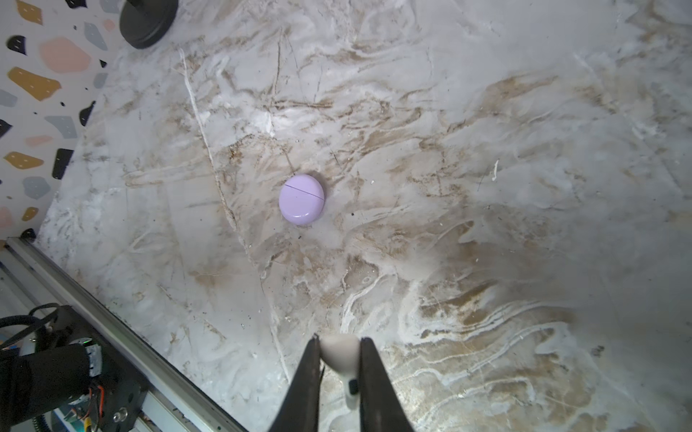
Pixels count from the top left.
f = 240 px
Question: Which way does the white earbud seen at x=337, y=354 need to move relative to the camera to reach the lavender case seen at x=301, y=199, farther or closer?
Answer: Farther.

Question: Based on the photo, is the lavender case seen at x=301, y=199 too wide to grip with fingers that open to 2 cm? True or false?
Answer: True.

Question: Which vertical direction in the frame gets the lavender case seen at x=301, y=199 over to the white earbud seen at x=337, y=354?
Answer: Down.

